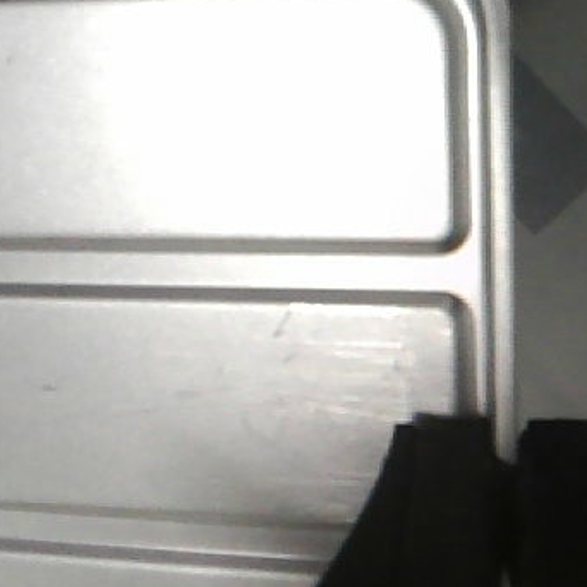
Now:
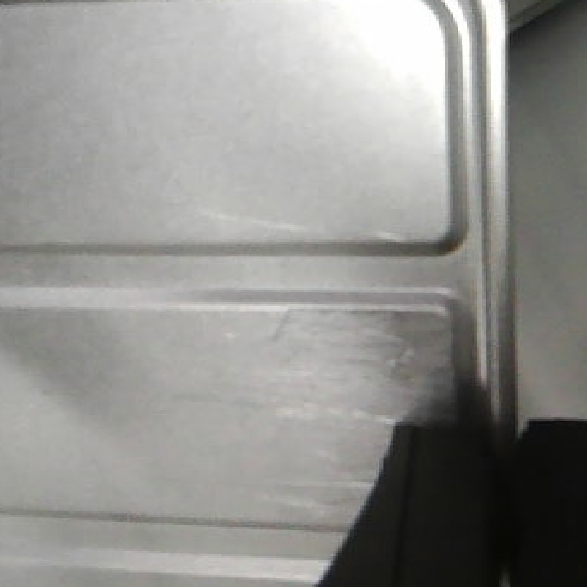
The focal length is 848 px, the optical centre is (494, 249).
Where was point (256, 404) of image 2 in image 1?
[262, 398]
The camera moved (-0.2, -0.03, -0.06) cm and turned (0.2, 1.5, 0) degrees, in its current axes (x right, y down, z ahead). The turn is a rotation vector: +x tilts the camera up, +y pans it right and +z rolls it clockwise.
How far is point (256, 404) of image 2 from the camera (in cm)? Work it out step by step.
Same point in image 1: (262, 398)
Lens distortion: small
Without the rotation = (262, 398) rotated by (-0.2, -1.5, 0) degrees = (238, 402)
Shift in x = 238 − 256 = -18 px
Pixels from centre = 238 − 494 = -256 px
Depth = (focal length × move right − pixels from centre × move ahead) / shift = (848 × (-0.2) − (-256) × (-0.06)) / (-18) = (-169.6 − 15.36) / (-18) = -184.96 / (-18) = 10.3 cm
